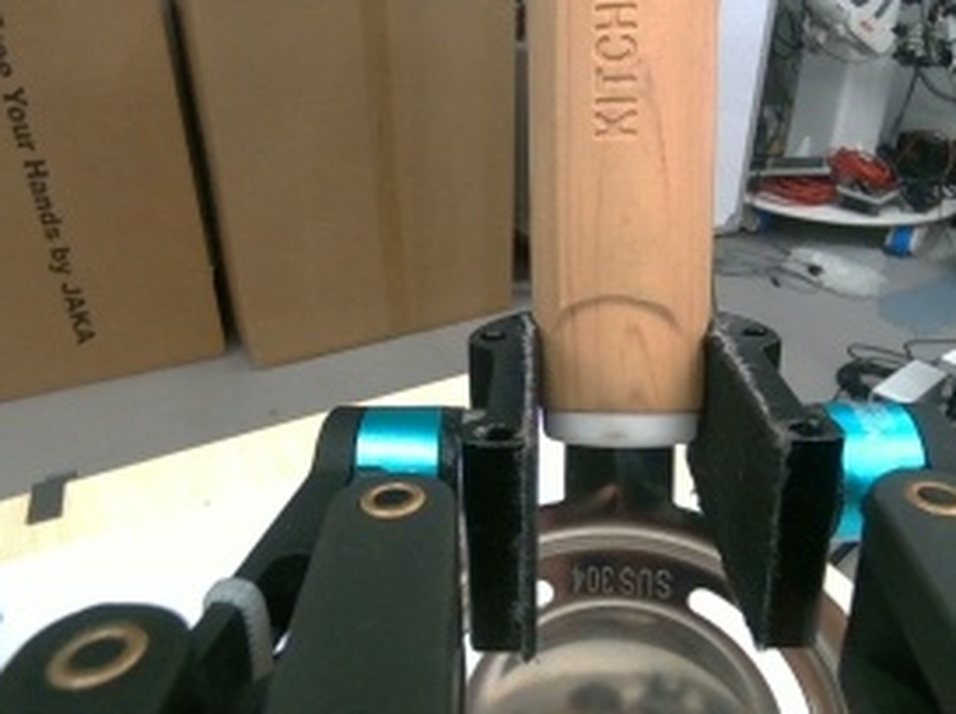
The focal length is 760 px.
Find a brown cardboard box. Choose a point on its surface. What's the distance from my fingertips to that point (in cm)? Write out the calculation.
Where the fingertips would meet: pixel (599, 394), depth ≈ 11.2 cm
Brown cardboard box: pixel (351, 61), depth ≈ 169.9 cm
Forward = object depth - fingertip depth = 169.9 - 11.2 = 158.7 cm
Right of the fingertips ≈ -42.7 cm
Down from the fingertips ≈ -65.2 cm
Total distance = √(forward² + right² + down²) = √(158.7² + (-42.7)² + (-65.2)²) = 176.8 cm
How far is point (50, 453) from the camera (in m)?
1.573
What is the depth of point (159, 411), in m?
1.717
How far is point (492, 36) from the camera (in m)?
1.848
